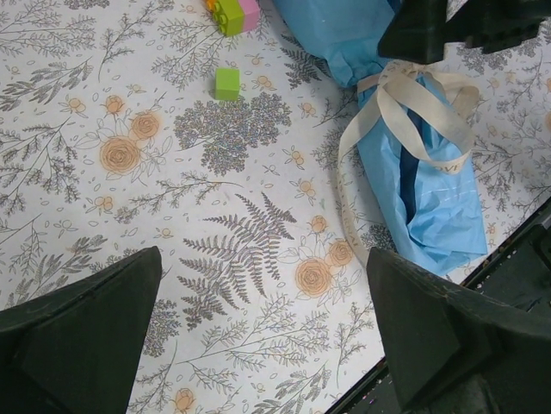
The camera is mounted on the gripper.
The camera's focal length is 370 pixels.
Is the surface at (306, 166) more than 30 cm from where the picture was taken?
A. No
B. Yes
B. Yes
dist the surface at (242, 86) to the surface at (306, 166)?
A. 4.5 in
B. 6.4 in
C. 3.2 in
A. 4.5 in
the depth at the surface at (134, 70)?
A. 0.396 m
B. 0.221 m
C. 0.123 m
A. 0.396 m
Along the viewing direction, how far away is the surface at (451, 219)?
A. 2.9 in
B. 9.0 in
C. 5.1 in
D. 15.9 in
D. 15.9 in
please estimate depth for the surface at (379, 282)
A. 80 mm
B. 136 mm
B. 136 mm
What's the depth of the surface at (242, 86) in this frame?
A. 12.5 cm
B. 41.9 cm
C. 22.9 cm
B. 41.9 cm
